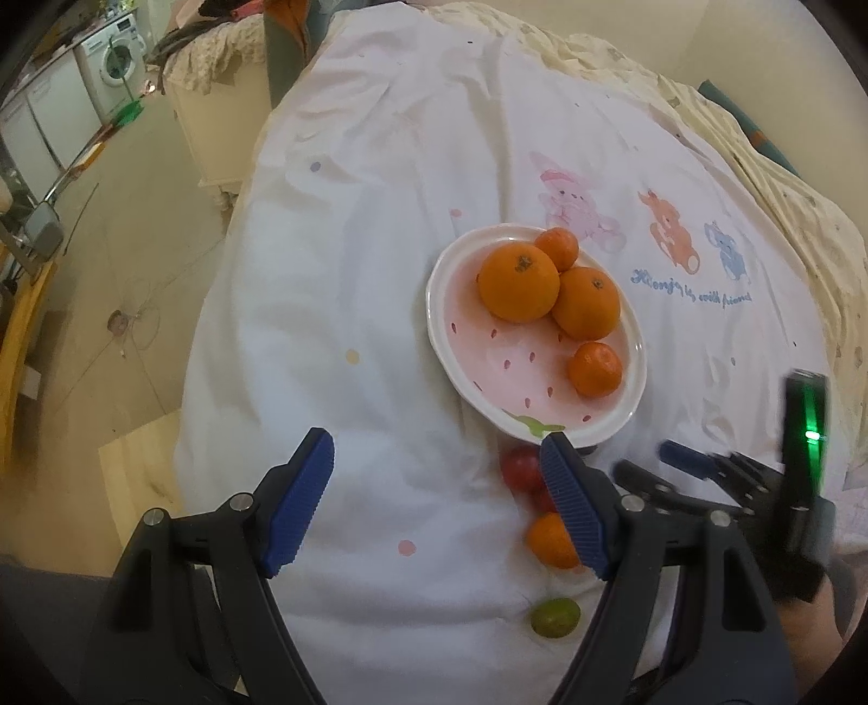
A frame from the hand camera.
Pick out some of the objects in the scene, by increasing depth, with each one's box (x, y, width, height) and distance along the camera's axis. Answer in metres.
- green lime: [531, 598, 50, 41]; 0.151 m
- orange fruit: [525, 513, 55, 56]; 0.176 m
- red fruit: [531, 489, 27, 25]; 0.203 m
- red fruit: [500, 445, 45, 48]; 0.204 m
- orange fruit: [567, 342, 56, 57]; 0.231 m
- orange fruit: [477, 242, 83, 81]; 0.231 m
- orange fruit: [551, 267, 70, 74]; 0.241 m
- pink plate: [426, 223, 221, 224]; 0.252 m
- orange fruit: [534, 227, 45, 45]; 0.256 m

